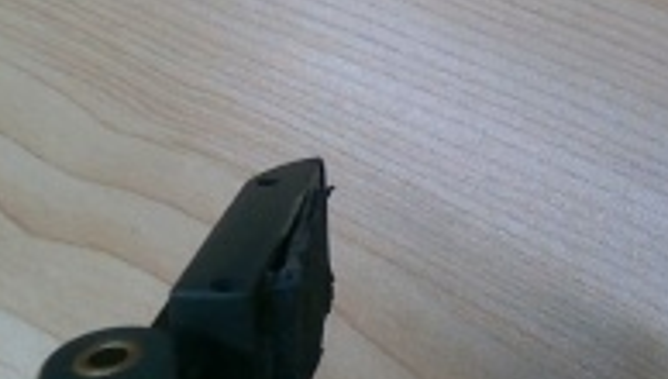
- So how far away from us is point [611, 329] in this picture?
[A] 0.07 meters [B] 0.12 meters [C] 0.22 meters
- [B] 0.12 meters
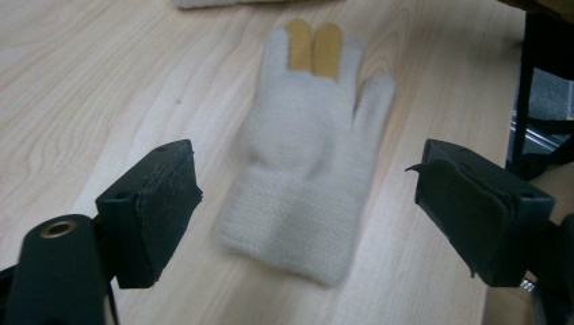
- So how far away from us is point [232, 244] in this picture?
[A] 0.16 meters [B] 0.10 meters
- [A] 0.16 meters
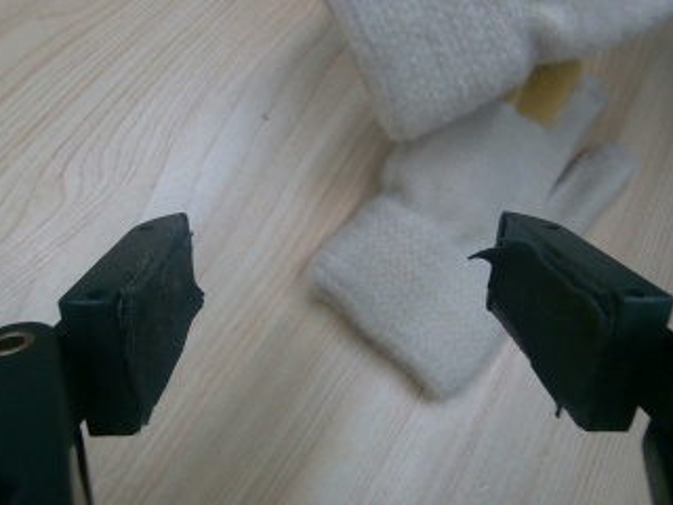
- So how far away from us is point [30, 426] in this picture?
[A] 0.01 meters [B] 0.05 meters [C] 0.11 meters [D] 0.03 meters
- [B] 0.05 meters
